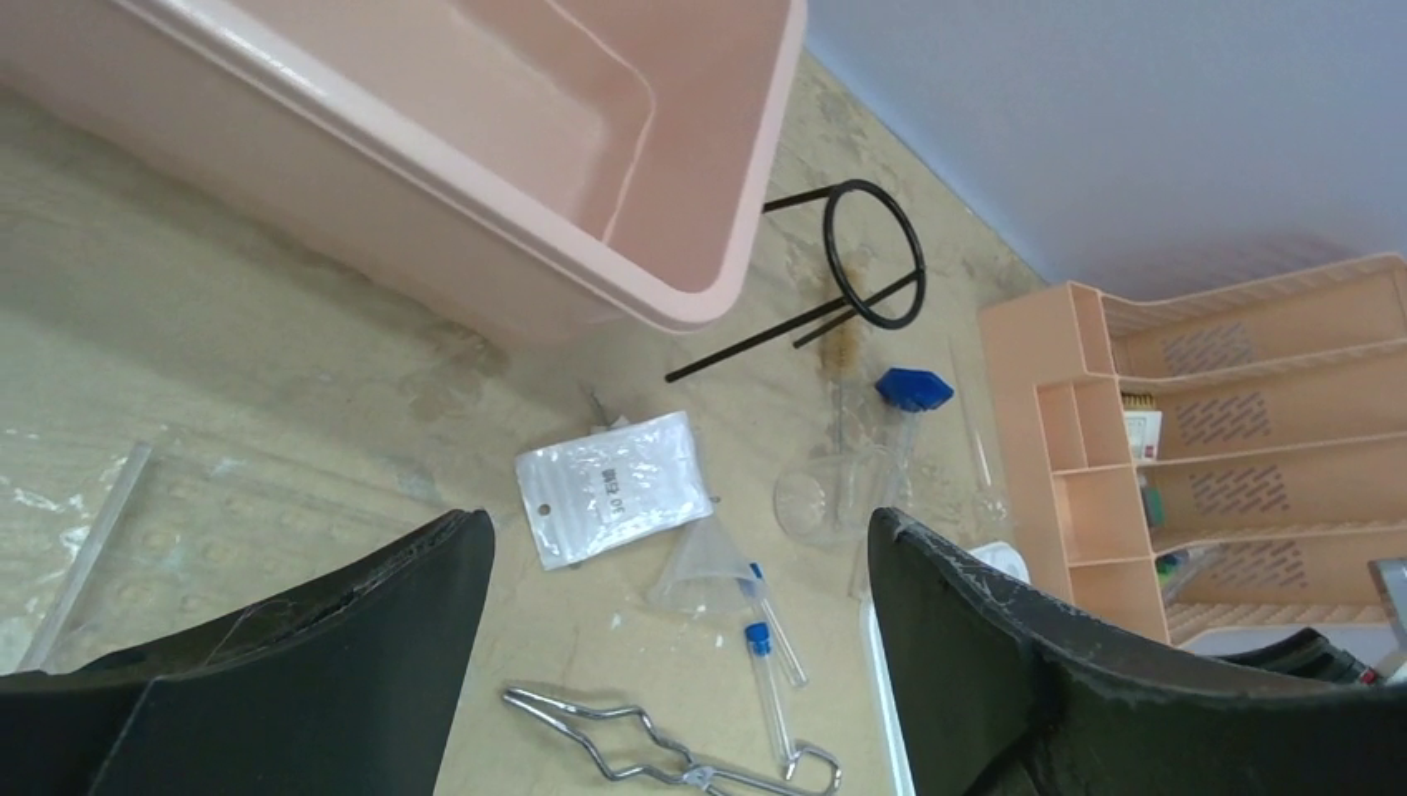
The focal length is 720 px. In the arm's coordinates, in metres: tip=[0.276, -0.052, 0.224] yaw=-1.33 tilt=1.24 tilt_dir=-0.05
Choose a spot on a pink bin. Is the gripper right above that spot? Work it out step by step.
Pink bin: pixel (510, 150)
Where the gripper would land: (379, 578)
Offset right in the picture ~ 0.033 m
Offset up in the picture ~ 0.228 m
Picture right, in the arm's axes = (cos(yaw), sin(yaw)) = (cos(-1.33), sin(-1.33)) = (0.238, -0.971)
Picture up, in the arm's axes = (-sin(yaw), cos(yaw)) = (0.971, 0.238)
Move = offset right * picture right + offset up * picture up = 0.033 * (0.238, -0.971) + 0.228 * (0.971, 0.238) = (0.229, 0.022) m
Goal = tip + move = (0.276, -0.052) + (0.229, 0.022) = (0.505, -0.030) m
Length of the move = sqrt(0.229**2 + 0.022**2) = 0.230 m
Lined up (within 0.02 m)? 0.230 >= 0.02, so no
